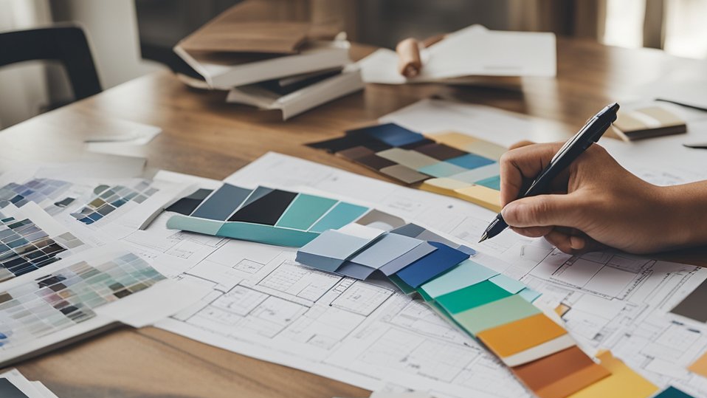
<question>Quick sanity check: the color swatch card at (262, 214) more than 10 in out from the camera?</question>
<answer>yes</answer>
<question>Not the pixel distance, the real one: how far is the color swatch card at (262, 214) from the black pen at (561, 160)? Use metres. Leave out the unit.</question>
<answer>0.208</answer>
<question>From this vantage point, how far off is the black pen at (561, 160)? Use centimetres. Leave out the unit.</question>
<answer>81.2</answer>
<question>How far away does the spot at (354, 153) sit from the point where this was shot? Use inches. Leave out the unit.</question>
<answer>37.5</answer>
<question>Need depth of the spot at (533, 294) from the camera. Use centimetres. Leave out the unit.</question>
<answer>75.9</answer>
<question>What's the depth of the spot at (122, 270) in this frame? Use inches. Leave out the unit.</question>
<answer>31.1</answer>
